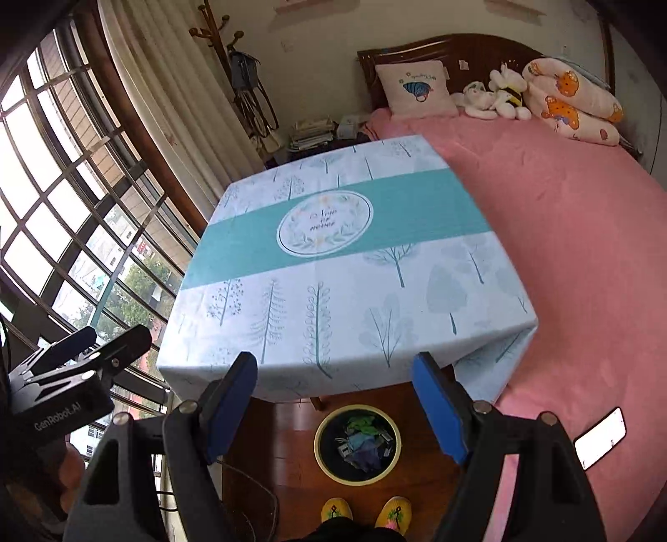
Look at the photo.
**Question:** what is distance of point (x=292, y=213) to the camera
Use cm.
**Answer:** Approximately 55.3 cm

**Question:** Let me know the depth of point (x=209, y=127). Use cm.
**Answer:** Approximately 79.2 cm

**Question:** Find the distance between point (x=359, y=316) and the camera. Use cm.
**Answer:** Approximately 35.4 cm

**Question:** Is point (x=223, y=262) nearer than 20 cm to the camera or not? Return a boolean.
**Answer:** False

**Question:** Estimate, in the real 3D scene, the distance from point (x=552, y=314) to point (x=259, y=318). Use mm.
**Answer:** Approximately 567 mm

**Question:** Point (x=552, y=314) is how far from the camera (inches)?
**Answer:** Approximately 14.8 in

